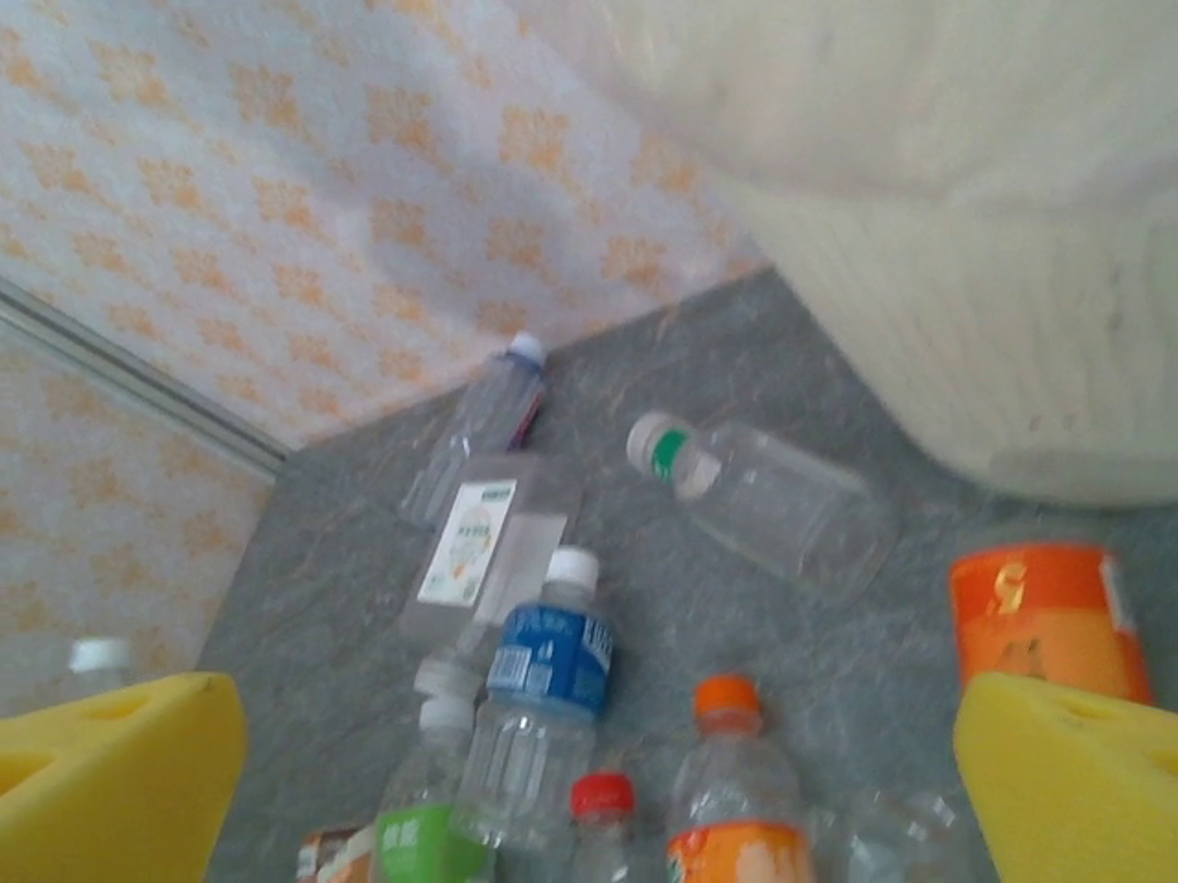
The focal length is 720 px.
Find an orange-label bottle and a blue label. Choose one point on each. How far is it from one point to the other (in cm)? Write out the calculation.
Orange-label bottle: pixel (1040, 611), depth ≈ 24.7 cm
Blue label: pixel (554, 653), depth ≈ 37.7 cm
Gap in the image plane ≈ 18.3 cm
Depth gap = 37.7 - 24.7 = 13.0 cm
Straight-line distance = √(gap in the image plane² + depth gap²) = √(18.3² + 13.0²) = 22.4 cm
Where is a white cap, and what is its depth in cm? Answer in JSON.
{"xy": [451, 712], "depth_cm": 42.8}
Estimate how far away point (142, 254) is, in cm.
64.8
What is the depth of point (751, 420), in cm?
45.4
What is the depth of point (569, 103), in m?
0.46
